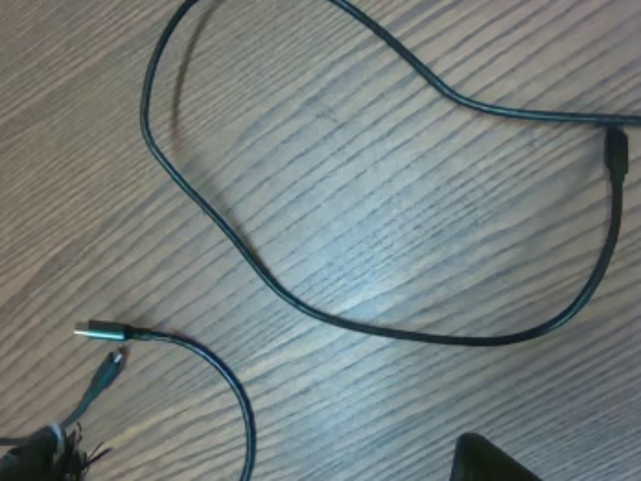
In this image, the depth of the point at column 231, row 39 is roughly 36 cm.
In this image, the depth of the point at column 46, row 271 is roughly 37 cm.
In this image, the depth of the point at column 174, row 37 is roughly 36 cm.
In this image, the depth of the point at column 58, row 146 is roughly 37 cm.
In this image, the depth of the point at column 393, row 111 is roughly 34 cm.
